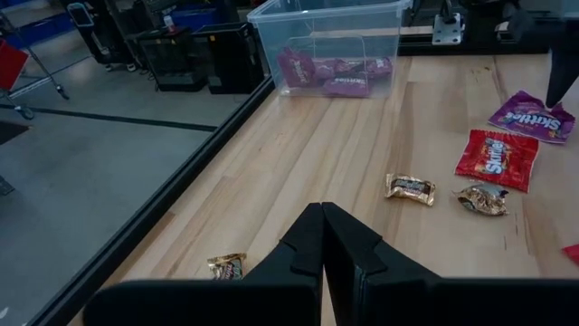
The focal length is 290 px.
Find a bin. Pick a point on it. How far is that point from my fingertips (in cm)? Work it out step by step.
Where the fingertips would meet: pixel (318, 216), depth ≈ 11.0 cm
Bin: pixel (328, 37), depth ≈ 45.4 cm
Forward = object depth - fingertip depth = 45.4 - 11.0 = 34.4 cm
Right of the fingertips ≈ 4.8 cm
Down from the fingertips ≈ -21.8 cm
Total distance = √(forward² + right² + down²) = √(34.4² + 4.8² + (-21.8)²) = 41.0 cm
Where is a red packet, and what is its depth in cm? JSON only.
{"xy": [499, 155], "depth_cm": 33.1}
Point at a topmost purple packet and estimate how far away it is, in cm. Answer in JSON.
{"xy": [523, 117], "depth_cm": 38.3}
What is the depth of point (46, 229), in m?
1.69
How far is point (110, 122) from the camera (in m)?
2.65
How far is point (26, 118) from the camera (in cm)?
303.2
